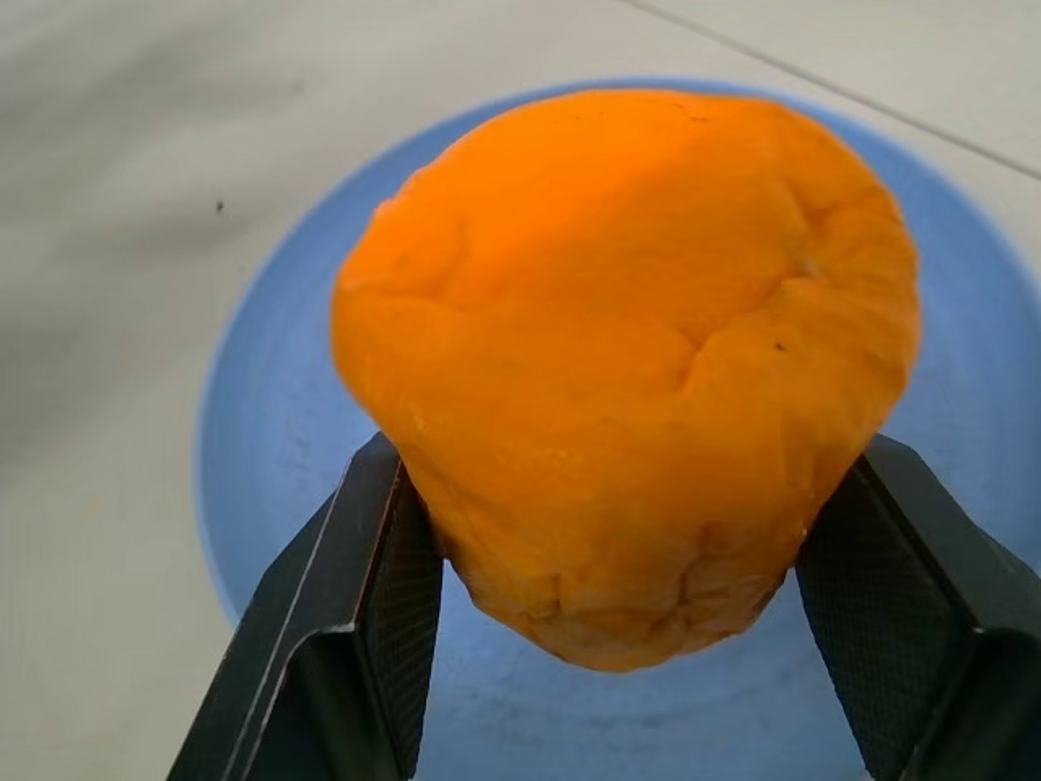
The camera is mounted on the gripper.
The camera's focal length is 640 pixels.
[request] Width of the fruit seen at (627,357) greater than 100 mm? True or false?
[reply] false
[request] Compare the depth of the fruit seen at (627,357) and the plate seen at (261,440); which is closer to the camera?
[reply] Of the fruit seen at (627,357) and the plate seen at (261,440), nearest the camera position is the fruit.
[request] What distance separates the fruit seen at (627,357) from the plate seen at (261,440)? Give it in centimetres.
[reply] Measured in 3D, the distance from the fruit seen at (627,357) to the plate seen at (261,440) is 13.5 cm.
